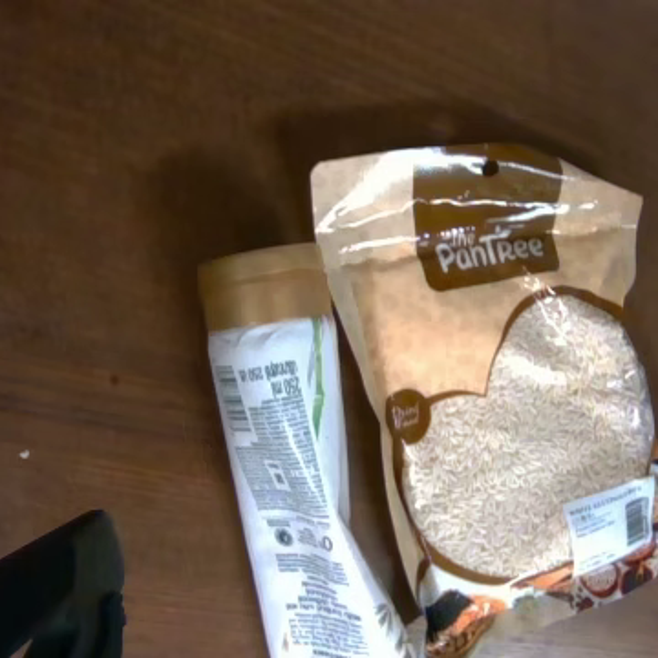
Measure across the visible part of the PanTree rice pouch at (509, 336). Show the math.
Actual size ≈ 22.2 cm
Edges: (459, 147), (582, 609)
Size in pixels = √((582 - 459)² + (609 - 147)²) = 478 px
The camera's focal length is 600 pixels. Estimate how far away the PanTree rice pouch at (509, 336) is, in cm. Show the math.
Depth = focal length × actual size / size in pixels = 600 × 22.2 / 478 = 27.9 cm
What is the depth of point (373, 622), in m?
0.226
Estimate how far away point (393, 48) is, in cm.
27.6
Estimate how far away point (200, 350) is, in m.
0.249
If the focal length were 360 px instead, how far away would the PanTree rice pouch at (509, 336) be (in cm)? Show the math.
Depth = focal length × actual size / size in pixels = 360 × 22.2 / 478 = 16.7 cm
